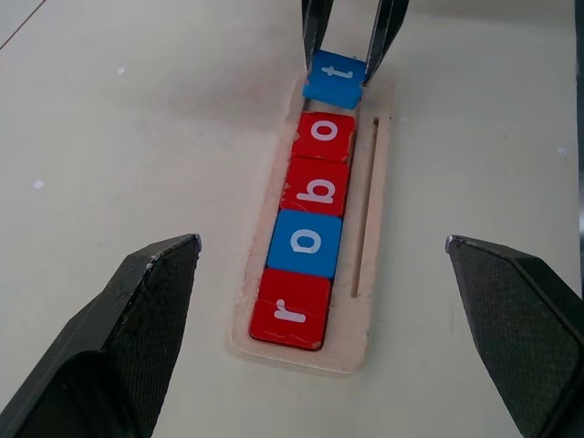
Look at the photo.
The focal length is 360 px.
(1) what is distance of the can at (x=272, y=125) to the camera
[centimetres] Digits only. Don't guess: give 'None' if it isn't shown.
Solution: None
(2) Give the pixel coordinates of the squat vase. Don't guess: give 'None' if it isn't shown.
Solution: None
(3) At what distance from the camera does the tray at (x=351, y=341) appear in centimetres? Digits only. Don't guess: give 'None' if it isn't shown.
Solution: 15.3
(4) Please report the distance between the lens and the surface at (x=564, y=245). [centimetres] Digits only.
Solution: 17.2
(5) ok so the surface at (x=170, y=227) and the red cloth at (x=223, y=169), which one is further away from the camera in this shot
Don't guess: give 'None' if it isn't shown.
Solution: None
